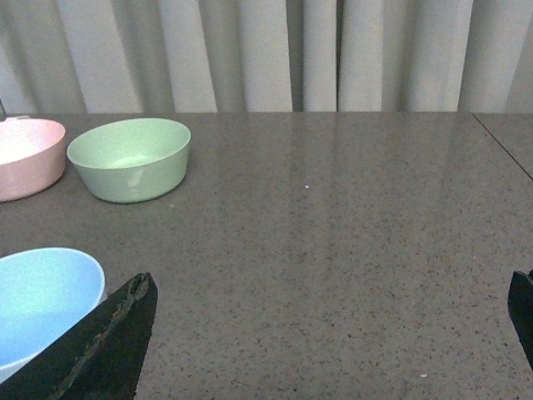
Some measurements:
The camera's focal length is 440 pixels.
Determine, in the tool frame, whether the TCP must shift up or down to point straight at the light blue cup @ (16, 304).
down
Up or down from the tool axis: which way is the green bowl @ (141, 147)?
down
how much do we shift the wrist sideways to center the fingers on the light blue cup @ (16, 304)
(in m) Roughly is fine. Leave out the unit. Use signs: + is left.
+0.16
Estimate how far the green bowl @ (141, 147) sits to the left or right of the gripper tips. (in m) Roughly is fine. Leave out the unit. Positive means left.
+0.17
